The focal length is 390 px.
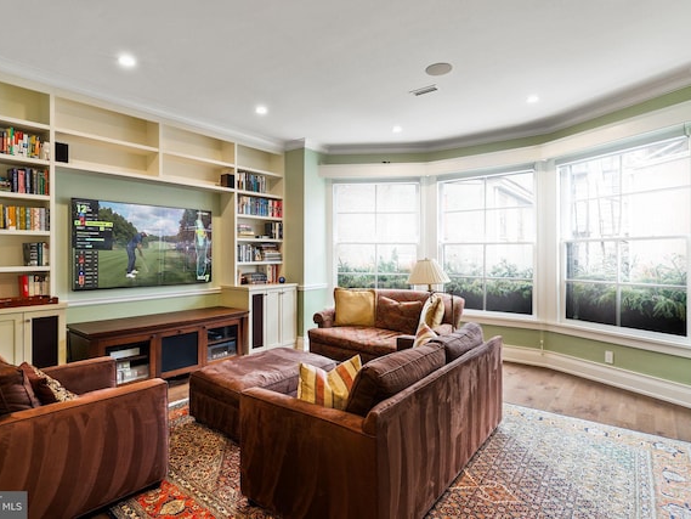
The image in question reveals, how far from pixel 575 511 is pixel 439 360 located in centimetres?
98

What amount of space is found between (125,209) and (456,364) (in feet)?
11.6

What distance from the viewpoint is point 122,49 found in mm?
2814

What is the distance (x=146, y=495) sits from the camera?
208 centimetres

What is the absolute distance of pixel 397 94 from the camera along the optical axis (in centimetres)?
369

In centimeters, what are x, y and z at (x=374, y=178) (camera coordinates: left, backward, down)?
(-39, -543, -111)

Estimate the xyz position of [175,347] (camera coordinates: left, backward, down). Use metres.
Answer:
(1.70, -3.87, 0.87)

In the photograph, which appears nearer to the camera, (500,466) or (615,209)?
(500,466)

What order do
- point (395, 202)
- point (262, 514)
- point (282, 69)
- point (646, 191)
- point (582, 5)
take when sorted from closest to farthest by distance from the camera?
point (262, 514)
point (582, 5)
point (282, 69)
point (646, 191)
point (395, 202)

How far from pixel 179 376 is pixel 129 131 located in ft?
8.47

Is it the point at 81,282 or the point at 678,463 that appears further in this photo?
the point at 81,282

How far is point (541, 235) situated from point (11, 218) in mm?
5174

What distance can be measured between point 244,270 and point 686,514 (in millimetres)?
4495

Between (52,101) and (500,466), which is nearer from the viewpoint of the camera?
(500,466)

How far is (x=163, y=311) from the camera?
14.2 ft

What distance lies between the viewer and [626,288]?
3958 mm

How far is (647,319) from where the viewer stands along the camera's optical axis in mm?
3801

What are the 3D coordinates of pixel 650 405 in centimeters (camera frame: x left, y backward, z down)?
(-262, -350, 126)

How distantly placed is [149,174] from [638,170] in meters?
4.81

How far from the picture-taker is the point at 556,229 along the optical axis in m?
4.51

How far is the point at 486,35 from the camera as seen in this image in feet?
8.85

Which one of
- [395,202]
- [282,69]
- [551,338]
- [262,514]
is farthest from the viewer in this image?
[395,202]

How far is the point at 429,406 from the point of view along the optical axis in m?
1.87
